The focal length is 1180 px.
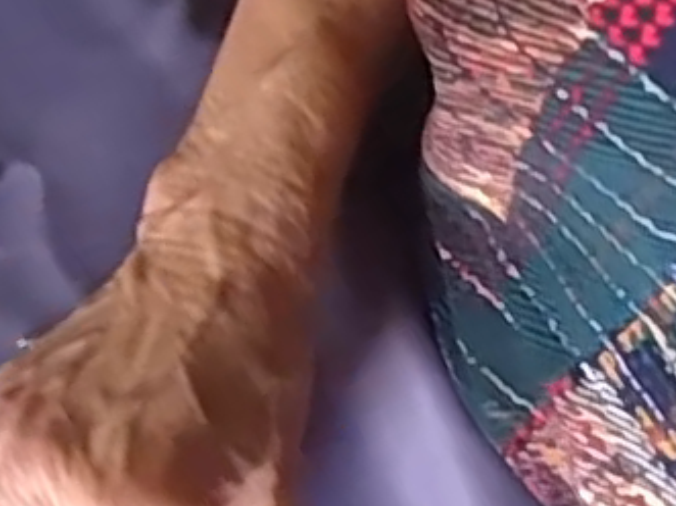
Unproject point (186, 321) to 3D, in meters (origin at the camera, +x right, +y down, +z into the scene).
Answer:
(-0.035, 0.016, 0.272)

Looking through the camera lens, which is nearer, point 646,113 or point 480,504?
point 646,113

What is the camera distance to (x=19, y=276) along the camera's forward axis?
1.123ft

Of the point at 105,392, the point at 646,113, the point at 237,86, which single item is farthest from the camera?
the point at 237,86

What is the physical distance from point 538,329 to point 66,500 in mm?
120

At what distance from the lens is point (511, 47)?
0.752 ft

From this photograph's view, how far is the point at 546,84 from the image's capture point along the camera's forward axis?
0.742 ft

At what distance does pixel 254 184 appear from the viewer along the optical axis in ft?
0.938

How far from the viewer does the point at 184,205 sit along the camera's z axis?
292 millimetres

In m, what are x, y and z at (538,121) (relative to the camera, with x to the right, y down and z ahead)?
(0.039, -0.026, 0.234)

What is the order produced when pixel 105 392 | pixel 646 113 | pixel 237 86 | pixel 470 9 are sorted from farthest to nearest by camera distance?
pixel 237 86 > pixel 105 392 > pixel 470 9 > pixel 646 113

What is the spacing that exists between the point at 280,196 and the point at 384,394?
69 millimetres

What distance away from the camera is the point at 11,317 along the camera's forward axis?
33.8 cm

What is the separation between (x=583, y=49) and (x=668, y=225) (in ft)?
0.131

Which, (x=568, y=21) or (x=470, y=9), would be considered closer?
(x=568, y=21)

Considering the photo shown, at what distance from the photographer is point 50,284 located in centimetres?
34.3

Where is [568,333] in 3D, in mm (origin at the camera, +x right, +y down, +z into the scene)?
(55, 19, 286)

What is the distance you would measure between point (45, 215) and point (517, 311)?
144 millimetres

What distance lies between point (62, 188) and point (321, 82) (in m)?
0.100

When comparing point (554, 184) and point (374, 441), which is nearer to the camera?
point (554, 184)

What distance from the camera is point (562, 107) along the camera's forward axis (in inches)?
8.90

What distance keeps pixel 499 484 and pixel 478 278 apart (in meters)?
0.056

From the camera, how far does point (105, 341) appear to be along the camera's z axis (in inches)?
10.90
